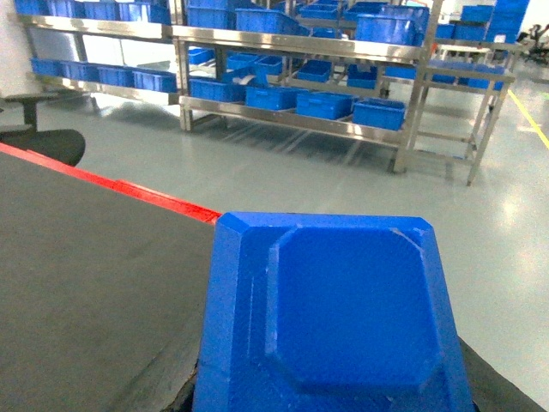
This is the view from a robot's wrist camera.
Question: Could you estimate how far the chunky blue plastic block near (330, 322) is from the camera? Answer in mm.
Answer: 63

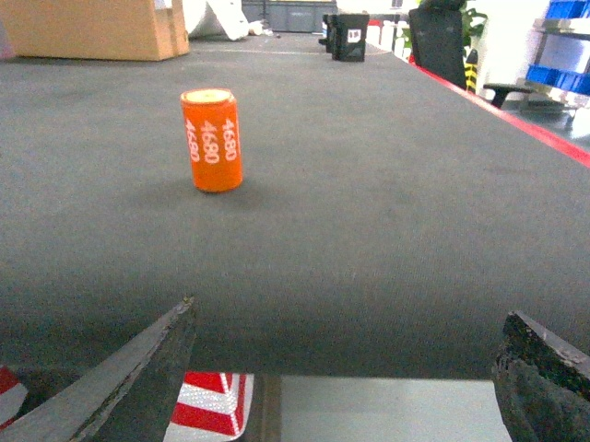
Question: Could you estimate how far the surface at (129, 314) is from the camera? Answer in mm.
Answer: 230

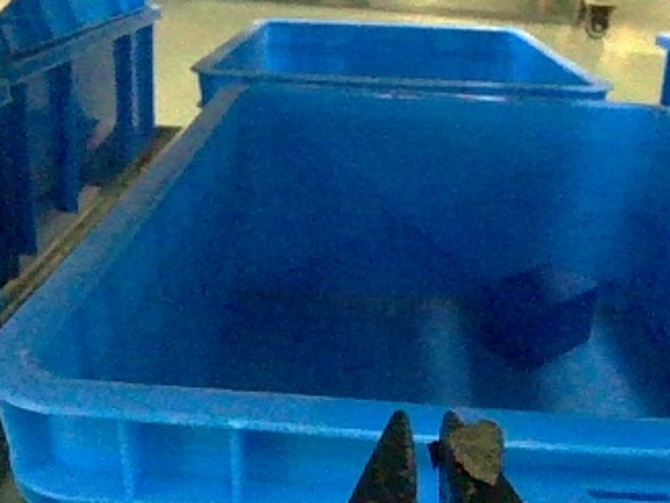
Question: Could you estimate how far the surface at (609, 324) is from the camera? Answer in mm.
Answer: 594

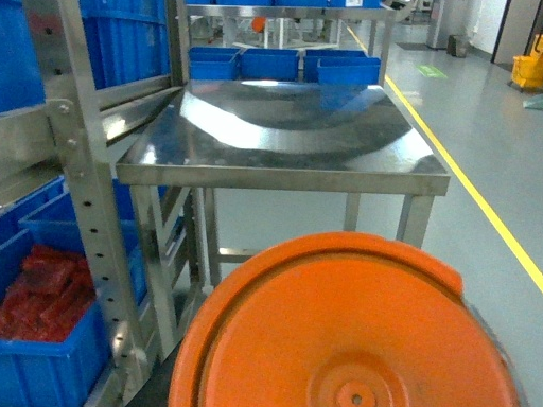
Question: Could you estimate how far the orange cap near (352, 372) is from the camera? Answer in mm.
Answer: 76

